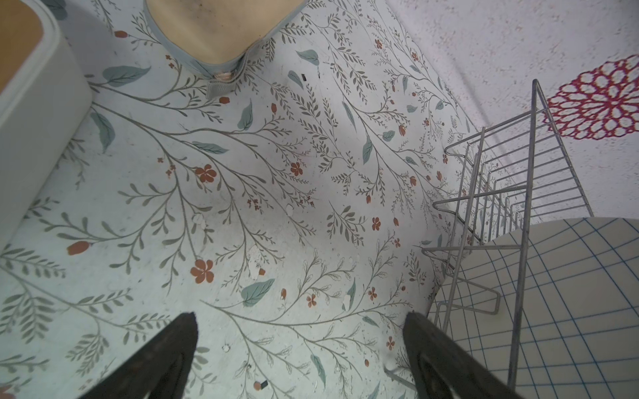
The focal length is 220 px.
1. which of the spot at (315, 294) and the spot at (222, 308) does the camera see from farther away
the spot at (315, 294)
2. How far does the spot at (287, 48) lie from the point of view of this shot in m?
around 0.252 m
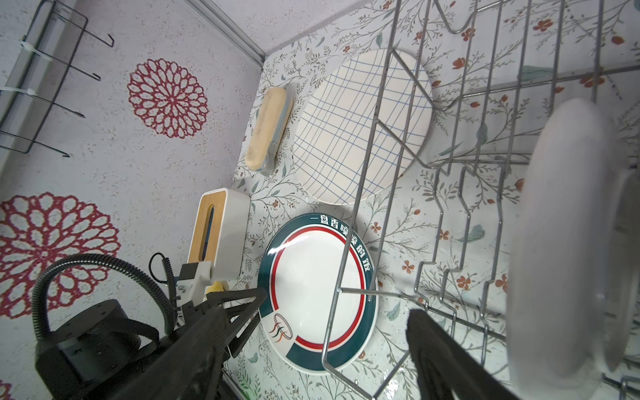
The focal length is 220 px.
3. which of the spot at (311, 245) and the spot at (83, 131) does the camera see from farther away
the spot at (83, 131)
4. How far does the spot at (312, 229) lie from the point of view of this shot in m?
around 0.361 m
